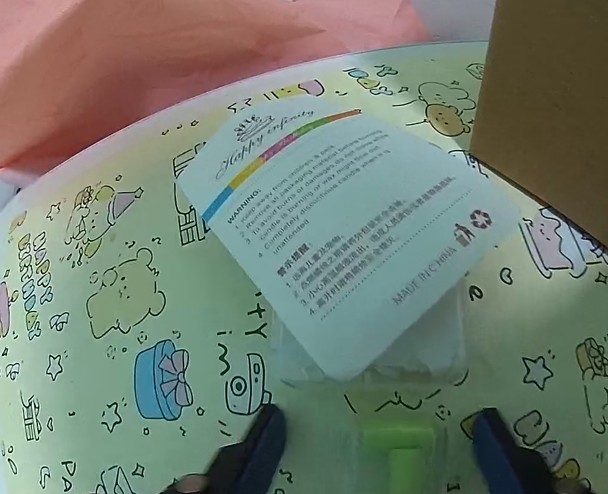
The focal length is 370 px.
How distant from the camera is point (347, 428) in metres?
0.117

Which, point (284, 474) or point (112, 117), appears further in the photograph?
point (112, 117)

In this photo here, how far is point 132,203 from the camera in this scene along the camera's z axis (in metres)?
0.185

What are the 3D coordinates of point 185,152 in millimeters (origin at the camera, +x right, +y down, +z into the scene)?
(-67, -53, 194)

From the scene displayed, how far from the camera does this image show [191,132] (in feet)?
0.660

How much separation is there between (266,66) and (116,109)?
10.1 cm

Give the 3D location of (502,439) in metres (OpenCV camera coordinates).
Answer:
(0.056, 0.054, 0.084)

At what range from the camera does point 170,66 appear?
0.202m

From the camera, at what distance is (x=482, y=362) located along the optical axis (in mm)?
116

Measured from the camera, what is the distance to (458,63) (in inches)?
7.95

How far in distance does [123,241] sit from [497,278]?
0.573ft

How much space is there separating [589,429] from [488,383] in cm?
4.7

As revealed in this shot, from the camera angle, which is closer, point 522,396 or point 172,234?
point 522,396

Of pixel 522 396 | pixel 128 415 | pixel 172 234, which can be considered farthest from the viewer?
pixel 172 234

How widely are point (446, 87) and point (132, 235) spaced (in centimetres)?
18.8

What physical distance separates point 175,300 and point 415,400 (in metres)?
0.106

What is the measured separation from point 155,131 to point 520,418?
23.9 cm

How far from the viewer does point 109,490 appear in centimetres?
12.1

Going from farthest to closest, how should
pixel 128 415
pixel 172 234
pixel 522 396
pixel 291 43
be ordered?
pixel 291 43 > pixel 172 234 > pixel 128 415 > pixel 522 396

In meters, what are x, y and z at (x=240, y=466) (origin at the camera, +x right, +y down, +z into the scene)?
(-0.019, 0.056, 0.083)

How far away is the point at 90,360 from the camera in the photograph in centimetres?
15.1

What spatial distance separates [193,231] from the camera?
16.8 centimetres

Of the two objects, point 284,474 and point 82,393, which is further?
point 82,393
